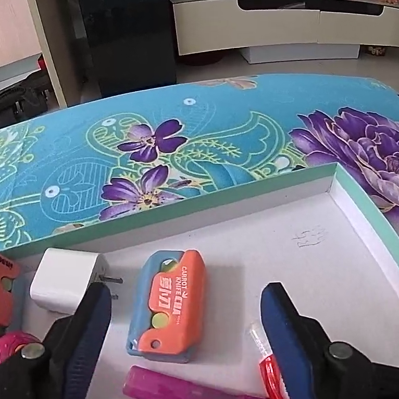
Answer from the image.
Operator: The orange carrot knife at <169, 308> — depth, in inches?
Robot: About 7.0in from the camera.
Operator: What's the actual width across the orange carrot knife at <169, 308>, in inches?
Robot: About 1.7in.
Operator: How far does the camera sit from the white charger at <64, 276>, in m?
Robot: About 0.195m.
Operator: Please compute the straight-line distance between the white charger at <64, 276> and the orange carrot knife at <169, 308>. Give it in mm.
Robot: Roughly 72mm.
